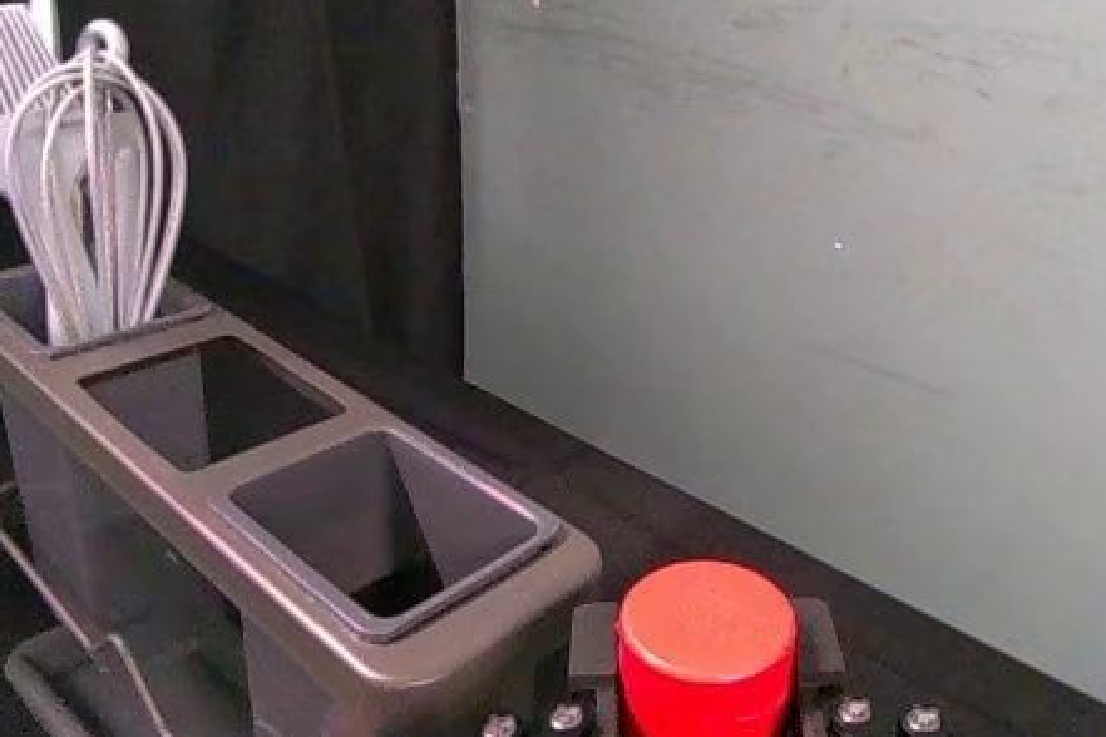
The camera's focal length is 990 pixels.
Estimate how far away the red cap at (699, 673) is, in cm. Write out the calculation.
Physical size ≈ 2.4 cm
Edges: (620, 673), (793, 673)
Apparent size = 793 − 620 = 173 px
Depth = focal length × physical size ÷ apparent size = 990 × 2.4 ÷ 173 = 13.7 cm
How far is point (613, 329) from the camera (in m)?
0.934
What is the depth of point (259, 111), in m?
0.920
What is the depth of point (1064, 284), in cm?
66.5
